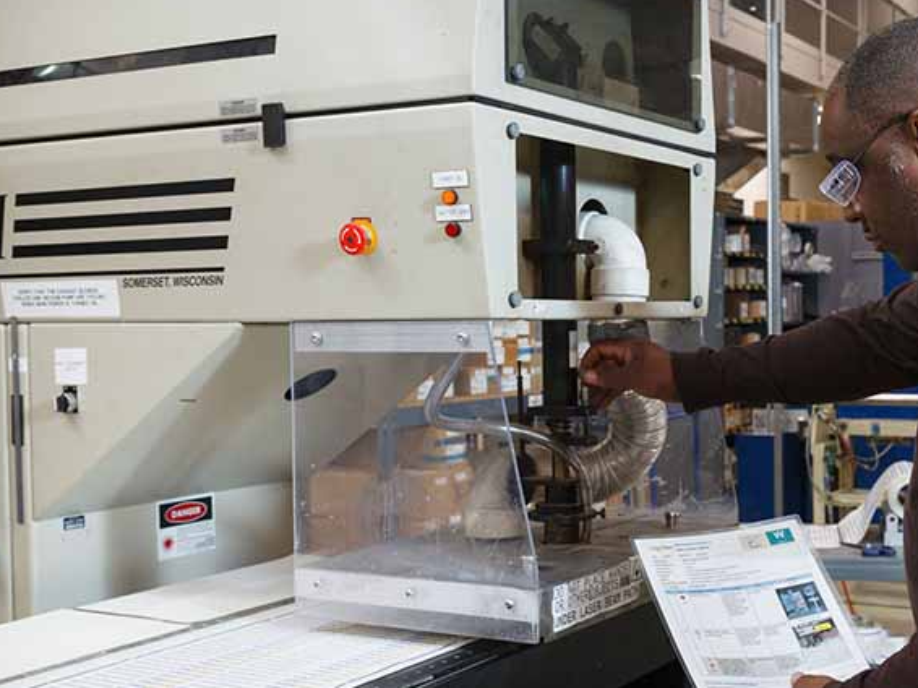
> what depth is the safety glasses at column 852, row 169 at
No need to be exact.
186 centimeters
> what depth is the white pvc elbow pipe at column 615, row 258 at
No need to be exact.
220 centimeters
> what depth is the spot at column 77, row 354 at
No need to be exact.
227 centimeters
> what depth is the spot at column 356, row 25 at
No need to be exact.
205 centimeters
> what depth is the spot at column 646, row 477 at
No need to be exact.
240 centimeters
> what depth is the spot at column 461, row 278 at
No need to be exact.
199 centimeters
